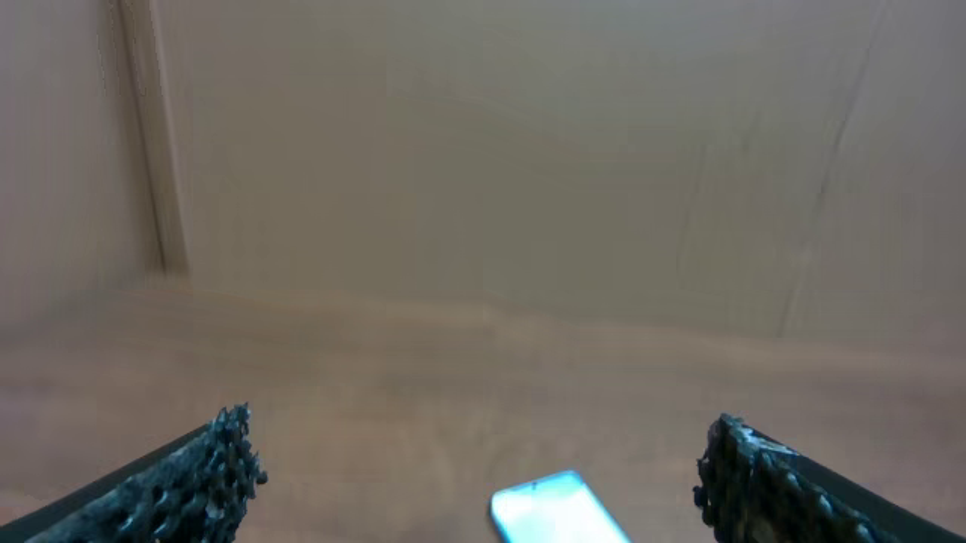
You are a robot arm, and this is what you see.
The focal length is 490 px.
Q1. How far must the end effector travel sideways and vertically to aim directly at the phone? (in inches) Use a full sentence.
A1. In the plane normal to the approach direction, the tool must move to align with the phone by 1.8 inches right and 9.0 inches down.

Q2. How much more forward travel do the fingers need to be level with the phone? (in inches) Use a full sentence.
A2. Measured along the approach axis, the fingertips are short of the phone by 6.4 inches.

